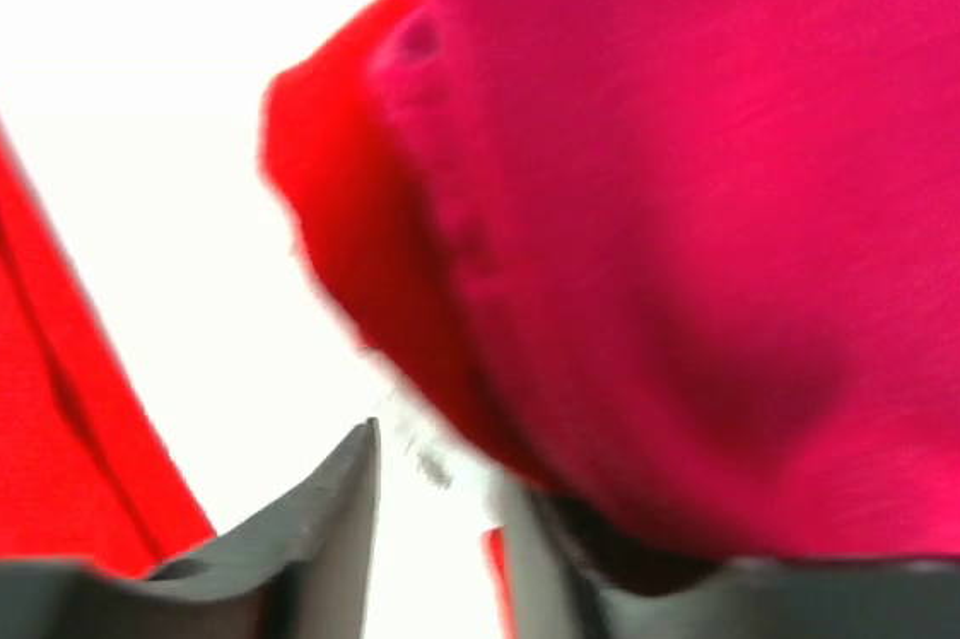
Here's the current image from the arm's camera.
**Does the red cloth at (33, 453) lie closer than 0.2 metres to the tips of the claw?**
Yes

